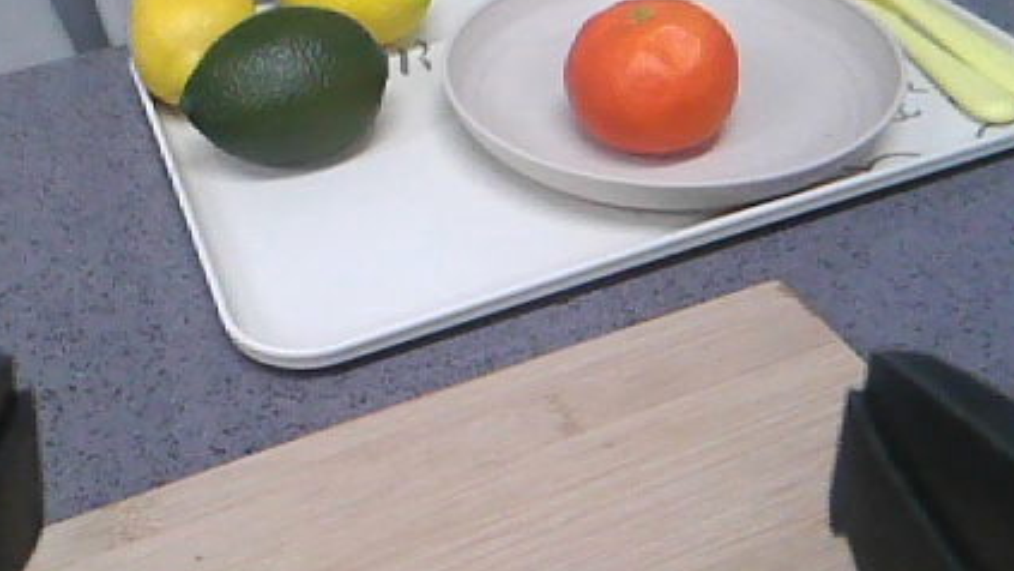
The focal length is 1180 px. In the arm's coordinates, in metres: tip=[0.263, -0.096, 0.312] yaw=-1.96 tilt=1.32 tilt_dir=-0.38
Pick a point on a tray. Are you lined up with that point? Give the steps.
Tray: at (394, 245)
Going straight down, the gripper lands: below the image
Gap right in the image ≈ -0.015 m
Gap up in the image ≈ 0.280 m
Image right, in the arm's axes = (cos(yaw), sin(yaw)) = (cos(-1.96), sin(-1.96)) = (-0.379, -0.925)
Image up, in the arm's axes = (-sin(yaw), cos(yaw)) = (0.925, -0.379)
Move = gap right × image right + gap up × image up = -0.015 × (-0.379, -0.925) + 0.280 × (0.925, -0.379) = (0.265, -0.092) m
Goal = tip + move = (0.263, -0.096) + (0.265, -0.092) = (0.528, -0.188) m
Distance to move = √(0.265² + (-0.092)²) = 0.281 m
Lined up (within 0.02 m)? 0.281 ≥ 0.02, so no
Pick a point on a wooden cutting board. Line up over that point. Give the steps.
Wooden cutting board: at (564, 569)
Going straight down, the gripper lands: below the image
Gap right in the image ≈ 0.036 m
Gap up in the image ≈ 0.123 m
Image right, in the arm's axes = (cos(yaw), sin(yaw)) = (cos(-1.96), sin(-1.96)) = (-0.379, -0.925)
Image up, in the arm's axes = (-sin(yaw), cos(yaw)) = (0.925, -0.379)
Move = gap right × image right + gap up × image up = 0.036 × (-0.379, -0.925) + 0.123 × (0.925, -0.379) = (0.100, -0.080) m
Goal = tip + move = (0.263, -0.096) + (0.100, -0.080) = (0.363, -0.176) m
Distance to move = √(0.100² + (-0.080)²) = 0.128 m
Lined up already (within 0.02 m)? 0.128 ≥ 0.02, so no
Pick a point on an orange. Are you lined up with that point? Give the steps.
Orange: at (650, 73)
Going straight down, the gripper lands: below the image
Gap right in the image ≈ 0.085 m
Gap up in the image ≈ 0.318 m
Image right, in the arm's axes = (cos(yaw), sin(yaw)) = (cos(-1.96), sin(-1.96)) = (-0.379, -0.925)
Image up, in the arm's axes = (-sin(yaw), cos(yaw)) = (0.925, -0.379)
Move = gap right × image right + gap up × image up = 0.085 × (-0.379, -0.925) + 0.318 × (0.925, -0.379) = (0.262, -0.199) m
Goal = tip + move = (0.263, -0.096) + (0.262, -0.199) = (0.525, -0.295) m
Distance to move = √(0.262² + (-0.199)²) = 0.329 m
Lined up (within 0.02 m)? 0.329 ≥ 0.02, so no
